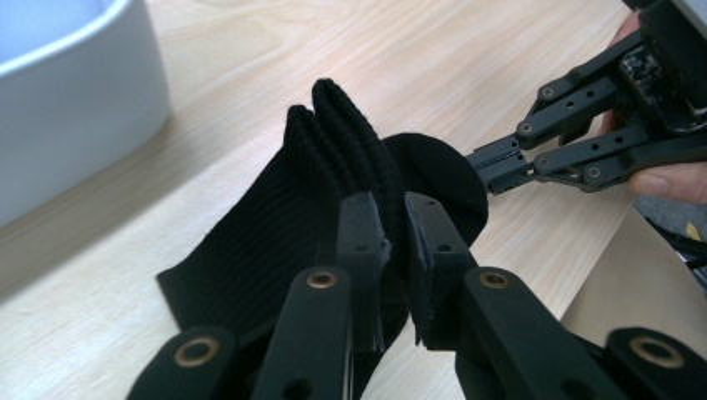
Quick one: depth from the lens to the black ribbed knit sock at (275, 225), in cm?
15.3cm.
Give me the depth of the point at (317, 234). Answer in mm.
143mm.
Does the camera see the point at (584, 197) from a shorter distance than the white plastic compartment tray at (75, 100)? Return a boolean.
False
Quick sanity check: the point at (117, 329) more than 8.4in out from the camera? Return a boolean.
False
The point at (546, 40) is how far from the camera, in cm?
29.3cm.
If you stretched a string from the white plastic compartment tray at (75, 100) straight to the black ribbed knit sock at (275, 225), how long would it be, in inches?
3.2in.
